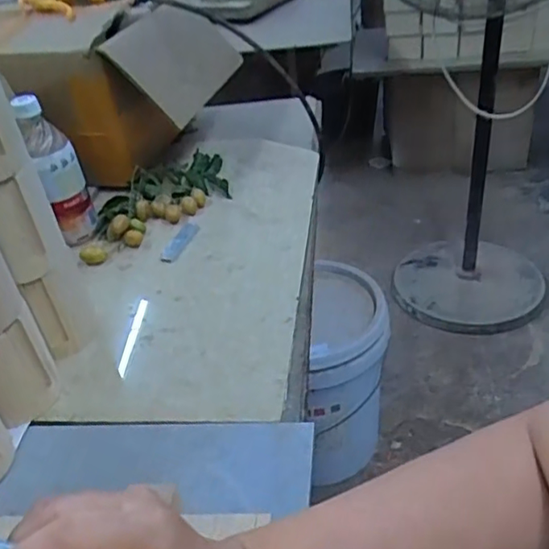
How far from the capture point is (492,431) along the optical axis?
0.33 metres

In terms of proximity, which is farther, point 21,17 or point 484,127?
point 484,127

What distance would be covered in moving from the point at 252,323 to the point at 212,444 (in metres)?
0.15

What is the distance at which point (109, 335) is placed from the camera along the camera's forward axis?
63.2cm

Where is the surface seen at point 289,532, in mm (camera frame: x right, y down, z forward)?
(7, 128, 296)

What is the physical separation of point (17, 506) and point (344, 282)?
0.81 meters

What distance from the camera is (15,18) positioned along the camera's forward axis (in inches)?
35.12

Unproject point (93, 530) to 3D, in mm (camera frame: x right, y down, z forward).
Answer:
(-71, 100, 236)

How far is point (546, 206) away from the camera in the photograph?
2103 mm

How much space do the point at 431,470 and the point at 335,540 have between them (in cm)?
6.8

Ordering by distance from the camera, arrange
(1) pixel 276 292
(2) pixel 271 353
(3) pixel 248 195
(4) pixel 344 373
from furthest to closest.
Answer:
(4) pixel 344 373, (3) pixel 248 195, (1) pixel 276 292, (2) pixel 271 353

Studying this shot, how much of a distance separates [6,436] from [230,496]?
0.690 feet

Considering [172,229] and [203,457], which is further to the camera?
[172,229]

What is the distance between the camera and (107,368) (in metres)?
0.59

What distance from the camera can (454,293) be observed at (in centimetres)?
161.2

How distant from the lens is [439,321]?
155.5 cm

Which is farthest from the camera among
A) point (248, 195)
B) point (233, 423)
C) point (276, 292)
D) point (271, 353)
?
point (248, 195)

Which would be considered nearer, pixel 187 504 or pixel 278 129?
pixel 187 504

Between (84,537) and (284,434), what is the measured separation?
0.28 m

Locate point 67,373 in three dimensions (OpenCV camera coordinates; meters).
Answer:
(-0.202, 0.097, 0.590)

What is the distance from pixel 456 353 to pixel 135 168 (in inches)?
37.90

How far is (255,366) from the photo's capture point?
567 millimetres

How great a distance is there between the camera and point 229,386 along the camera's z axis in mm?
552
